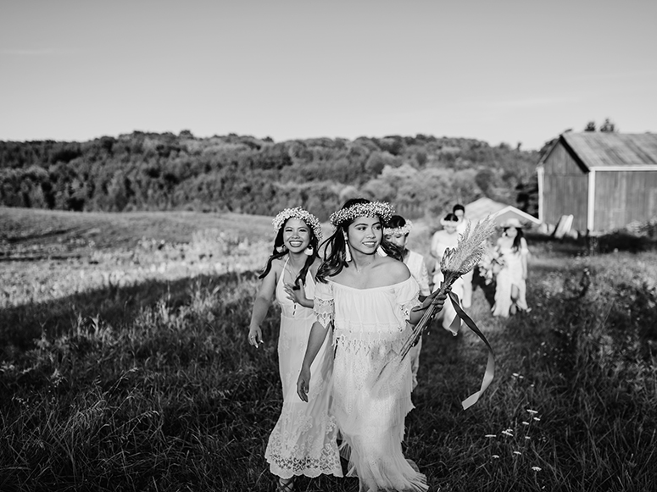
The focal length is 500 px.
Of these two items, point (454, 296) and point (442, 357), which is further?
point (442, 357)

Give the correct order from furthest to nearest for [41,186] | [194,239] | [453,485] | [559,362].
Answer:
[41,186]
[194,239]
[559,362]
[453,485]

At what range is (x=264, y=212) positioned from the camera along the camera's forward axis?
24661mm

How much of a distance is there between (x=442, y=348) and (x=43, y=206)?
17.0 m

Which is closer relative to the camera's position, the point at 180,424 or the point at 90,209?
the point at 180,424

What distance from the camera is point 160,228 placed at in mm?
17393

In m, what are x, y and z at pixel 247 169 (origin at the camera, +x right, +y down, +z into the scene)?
(-5.23, -4.91, 32.56)

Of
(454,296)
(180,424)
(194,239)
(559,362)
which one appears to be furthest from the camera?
(194,239)

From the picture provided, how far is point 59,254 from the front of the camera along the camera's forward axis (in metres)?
13.5

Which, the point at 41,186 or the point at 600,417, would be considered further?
the point at 41,186

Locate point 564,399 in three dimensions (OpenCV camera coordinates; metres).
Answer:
(2.18, 1.42, 4.65)

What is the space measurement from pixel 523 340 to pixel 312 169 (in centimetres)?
3276

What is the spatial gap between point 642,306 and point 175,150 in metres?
27.3

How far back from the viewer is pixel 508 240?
8.55 meters

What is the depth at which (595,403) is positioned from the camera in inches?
176

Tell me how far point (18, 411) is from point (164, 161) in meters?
25.1

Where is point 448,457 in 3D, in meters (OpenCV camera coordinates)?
(0.88, 1.55, 3.69)

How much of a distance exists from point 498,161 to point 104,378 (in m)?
51.9

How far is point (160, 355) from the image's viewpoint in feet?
16.8

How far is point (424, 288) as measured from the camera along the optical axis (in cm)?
530

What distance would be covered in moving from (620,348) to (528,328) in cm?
148

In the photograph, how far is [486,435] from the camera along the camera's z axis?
3621mm

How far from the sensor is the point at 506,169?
154 ft
